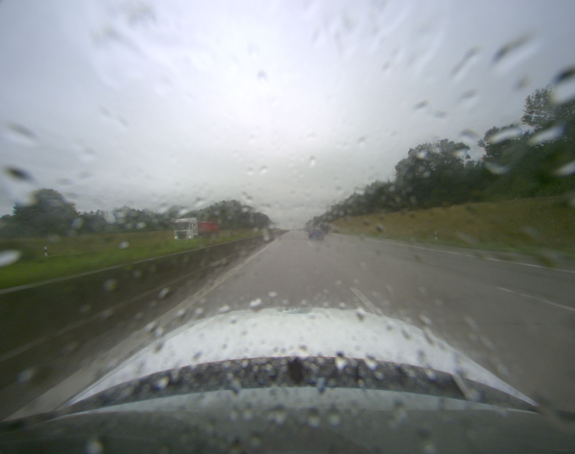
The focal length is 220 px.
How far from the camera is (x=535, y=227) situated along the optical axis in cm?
1546

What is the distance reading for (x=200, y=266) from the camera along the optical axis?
698cm

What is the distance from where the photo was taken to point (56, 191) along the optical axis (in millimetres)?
33858

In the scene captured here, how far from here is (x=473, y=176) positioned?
5729cm

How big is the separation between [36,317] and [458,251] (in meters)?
16.4

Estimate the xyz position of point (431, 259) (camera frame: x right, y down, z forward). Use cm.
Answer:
(616, 149, 946)

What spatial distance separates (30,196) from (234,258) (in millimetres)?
41364

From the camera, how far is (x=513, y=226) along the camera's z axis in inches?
649

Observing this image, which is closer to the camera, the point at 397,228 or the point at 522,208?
the point at 522,208

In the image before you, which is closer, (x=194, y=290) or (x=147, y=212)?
(x=194, y=290)

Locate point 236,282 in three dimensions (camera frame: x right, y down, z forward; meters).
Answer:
(-1.56, 1.59, 6.11)

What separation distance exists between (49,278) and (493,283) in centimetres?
889

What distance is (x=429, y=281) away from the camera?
5.88 m

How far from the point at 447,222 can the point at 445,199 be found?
4440 cm

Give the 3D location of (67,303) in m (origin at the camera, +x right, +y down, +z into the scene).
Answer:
(-3.02, 1.03, 2.89)

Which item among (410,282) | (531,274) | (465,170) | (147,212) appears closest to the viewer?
(410,282)

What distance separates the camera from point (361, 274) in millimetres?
6826

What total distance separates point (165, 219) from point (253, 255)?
74.7m

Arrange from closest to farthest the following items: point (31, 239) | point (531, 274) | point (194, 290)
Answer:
point (194, 290) < point (531, 274) < point (31, 239)

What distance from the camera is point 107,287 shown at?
137 inches

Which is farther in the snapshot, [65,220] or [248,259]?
[65,220]

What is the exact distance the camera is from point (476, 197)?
57.2 meters

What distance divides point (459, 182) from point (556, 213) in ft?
165
